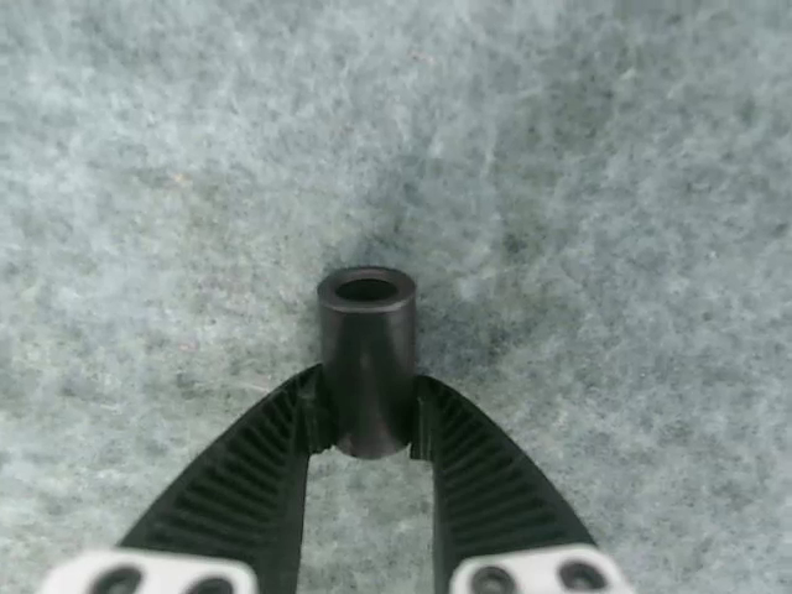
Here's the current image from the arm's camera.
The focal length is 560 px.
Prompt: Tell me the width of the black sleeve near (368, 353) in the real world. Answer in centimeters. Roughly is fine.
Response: 2 cm

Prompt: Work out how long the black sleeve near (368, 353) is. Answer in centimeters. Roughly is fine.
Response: 4 cm

